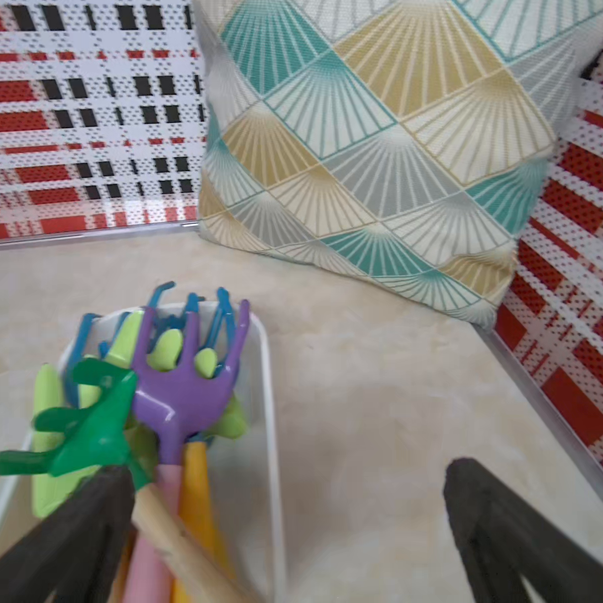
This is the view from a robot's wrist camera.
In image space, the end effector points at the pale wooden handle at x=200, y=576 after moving down.
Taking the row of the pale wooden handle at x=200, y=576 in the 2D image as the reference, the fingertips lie above it.
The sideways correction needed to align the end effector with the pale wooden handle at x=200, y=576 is 1.7 in to the left.
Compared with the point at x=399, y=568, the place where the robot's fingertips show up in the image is higher.
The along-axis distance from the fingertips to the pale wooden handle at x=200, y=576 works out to 1.2 in.
